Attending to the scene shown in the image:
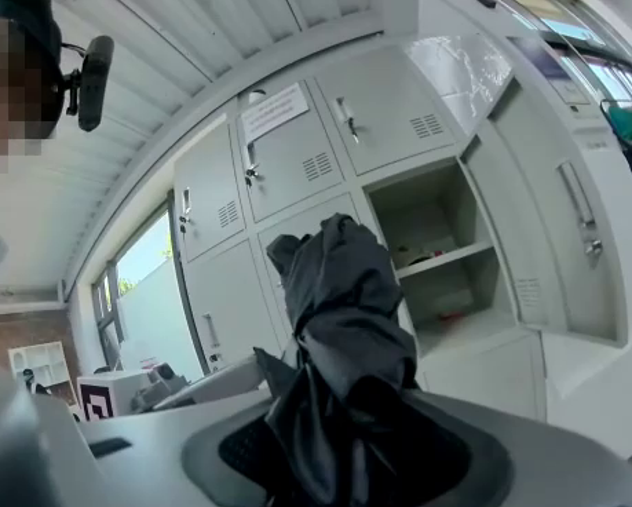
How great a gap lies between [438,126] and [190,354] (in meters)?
2.069

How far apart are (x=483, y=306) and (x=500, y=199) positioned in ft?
1.527

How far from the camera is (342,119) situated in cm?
51.6

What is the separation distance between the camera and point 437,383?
35.2 centimetres

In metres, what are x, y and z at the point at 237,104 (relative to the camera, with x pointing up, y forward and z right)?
(1.044, 1.308, -0.567)

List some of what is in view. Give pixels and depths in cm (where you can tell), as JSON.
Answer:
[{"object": "open locker", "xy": [445, 256], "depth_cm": 43.5}, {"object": "umbrella", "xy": [335, 346]}]

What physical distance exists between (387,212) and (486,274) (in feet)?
1.379

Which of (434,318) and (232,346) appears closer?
(232,346)

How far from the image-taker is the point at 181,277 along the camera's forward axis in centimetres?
156.4

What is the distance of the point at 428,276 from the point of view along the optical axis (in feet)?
2.479

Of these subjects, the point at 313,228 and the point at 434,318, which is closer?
the point at 313,228

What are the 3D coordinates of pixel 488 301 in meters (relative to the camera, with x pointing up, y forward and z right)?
(-0.148, 0.547, 0.580)

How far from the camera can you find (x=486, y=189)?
35.1 centimetres

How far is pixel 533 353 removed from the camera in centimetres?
27.7

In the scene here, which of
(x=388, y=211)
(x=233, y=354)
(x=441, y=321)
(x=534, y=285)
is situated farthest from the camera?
(x=388, y=211)

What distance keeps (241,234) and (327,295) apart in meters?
0.517

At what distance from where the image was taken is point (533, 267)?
25.9 centimetres

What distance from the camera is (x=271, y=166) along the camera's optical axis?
0.572 metres
